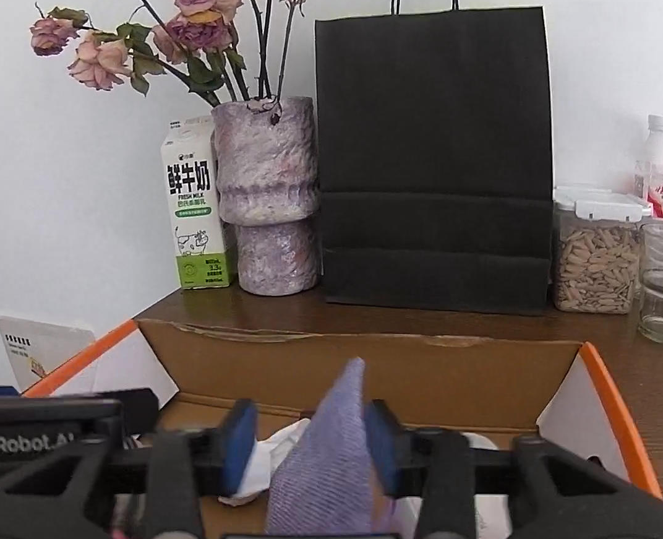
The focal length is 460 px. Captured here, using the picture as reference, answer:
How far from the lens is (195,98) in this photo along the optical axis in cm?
63.7

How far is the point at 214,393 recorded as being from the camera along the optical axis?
1.106 ft

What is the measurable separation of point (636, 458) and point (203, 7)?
1.572 ft

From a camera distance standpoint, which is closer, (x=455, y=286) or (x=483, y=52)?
(x=483, y=52)

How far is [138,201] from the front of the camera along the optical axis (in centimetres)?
72.8

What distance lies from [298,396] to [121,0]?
0.704m

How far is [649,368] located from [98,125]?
2.815ft

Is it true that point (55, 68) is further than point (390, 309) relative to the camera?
Yes

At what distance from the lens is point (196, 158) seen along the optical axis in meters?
0.564

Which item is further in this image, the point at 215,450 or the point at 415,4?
the point at 415,4

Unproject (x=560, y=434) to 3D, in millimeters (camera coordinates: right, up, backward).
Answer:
(138, -96, -237)

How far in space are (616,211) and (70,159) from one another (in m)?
0.867

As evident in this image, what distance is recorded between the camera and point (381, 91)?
0.459 meters

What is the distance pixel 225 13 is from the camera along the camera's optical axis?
0.405m

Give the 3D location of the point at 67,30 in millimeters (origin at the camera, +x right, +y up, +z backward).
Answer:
(-332, 316, -462)

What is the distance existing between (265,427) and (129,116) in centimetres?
59.8

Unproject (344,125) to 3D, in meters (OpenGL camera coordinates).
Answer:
(0.015, 0.155, -0.480)

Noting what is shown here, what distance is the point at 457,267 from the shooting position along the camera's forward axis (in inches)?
18.82

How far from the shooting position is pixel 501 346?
0.268 metres

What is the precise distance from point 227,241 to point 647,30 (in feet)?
2.053

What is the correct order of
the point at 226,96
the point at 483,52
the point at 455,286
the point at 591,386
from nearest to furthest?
the point at 591,386
the point at 483,52
the point at 455,286
the point at 226,96

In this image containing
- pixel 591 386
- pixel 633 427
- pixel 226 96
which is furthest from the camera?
pixel 226 96

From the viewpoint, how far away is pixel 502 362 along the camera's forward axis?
0.887 ft
